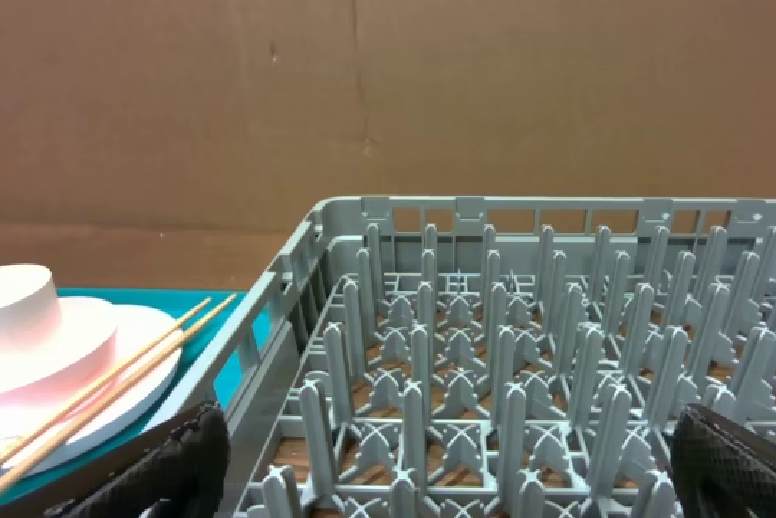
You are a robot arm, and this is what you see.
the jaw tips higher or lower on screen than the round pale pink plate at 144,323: Lower
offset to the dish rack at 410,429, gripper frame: Left 0.8 inches / down 4.4 inches / forward 4.4 inches
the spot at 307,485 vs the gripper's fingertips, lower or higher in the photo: Lower
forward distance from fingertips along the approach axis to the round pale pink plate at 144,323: 10.4 inches
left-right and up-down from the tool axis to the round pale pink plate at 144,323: Left 10.3 inches / down 5.7 inches
